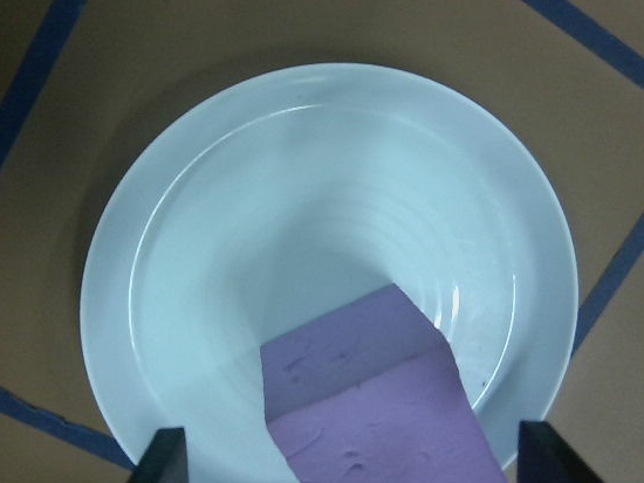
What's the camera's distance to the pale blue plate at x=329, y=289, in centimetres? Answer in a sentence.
Its depth is about 21 cm.
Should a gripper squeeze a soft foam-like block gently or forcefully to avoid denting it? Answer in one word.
Gently
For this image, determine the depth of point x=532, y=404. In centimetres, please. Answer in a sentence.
I'd estimate 22 cm.
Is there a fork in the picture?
No, there is no fork in the picture.
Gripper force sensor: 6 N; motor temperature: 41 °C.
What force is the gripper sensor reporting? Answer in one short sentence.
The gripper force sensor reports 6 N.
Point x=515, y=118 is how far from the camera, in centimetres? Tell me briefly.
About 22 cm from the camera.
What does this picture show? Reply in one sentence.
A purple block sits on a pale blue plate, on a brown surface marked with dark blue lines, with dark gripper tips at the bottom edge.
